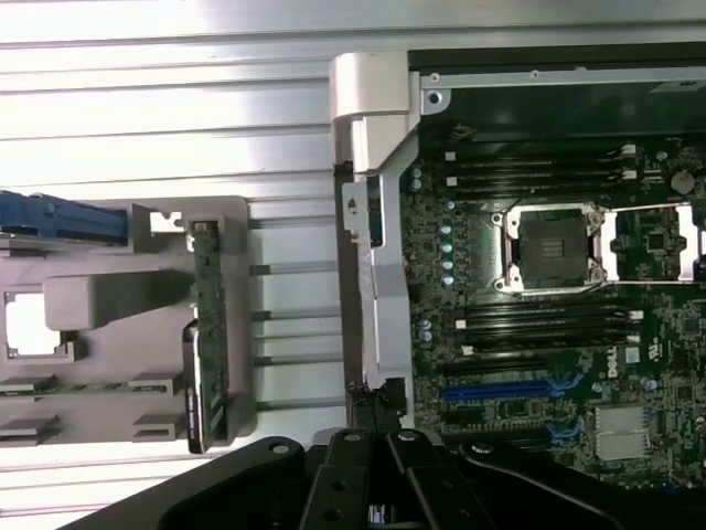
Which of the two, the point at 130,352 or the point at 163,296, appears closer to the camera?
the point at 163,296

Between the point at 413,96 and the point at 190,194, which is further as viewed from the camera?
the point at 190,194

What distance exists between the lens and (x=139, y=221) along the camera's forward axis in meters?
0.339

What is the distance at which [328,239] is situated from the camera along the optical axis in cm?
37.7

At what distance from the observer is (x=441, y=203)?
36.1 centimetres

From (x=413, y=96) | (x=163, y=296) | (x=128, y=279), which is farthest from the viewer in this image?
(x=163, y=296)

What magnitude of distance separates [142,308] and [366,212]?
178mm

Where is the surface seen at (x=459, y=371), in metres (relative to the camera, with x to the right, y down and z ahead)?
(0.090, 0.085, 0.363)

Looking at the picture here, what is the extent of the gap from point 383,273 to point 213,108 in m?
0.245

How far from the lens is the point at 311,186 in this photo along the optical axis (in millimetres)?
375

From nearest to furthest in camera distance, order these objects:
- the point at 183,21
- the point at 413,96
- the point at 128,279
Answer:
the point at 413,96 < the point at 128,279 < the point at 183,21

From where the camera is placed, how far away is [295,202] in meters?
0.376

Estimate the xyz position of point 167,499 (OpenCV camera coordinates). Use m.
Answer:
(-0.034, 0.043, 0.080)

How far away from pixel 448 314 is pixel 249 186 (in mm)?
201

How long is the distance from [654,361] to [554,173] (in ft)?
0.604

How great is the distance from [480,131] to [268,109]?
0.582 ft

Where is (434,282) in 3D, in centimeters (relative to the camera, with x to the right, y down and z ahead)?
(6.8, 1.0, 36.2)

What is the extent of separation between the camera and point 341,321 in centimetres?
37.9

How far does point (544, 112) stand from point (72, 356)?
0.402 m

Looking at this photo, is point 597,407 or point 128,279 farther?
point 597,407

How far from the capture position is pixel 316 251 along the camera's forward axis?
377 millimetres

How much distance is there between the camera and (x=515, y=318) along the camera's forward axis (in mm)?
364

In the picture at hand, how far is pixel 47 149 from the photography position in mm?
368
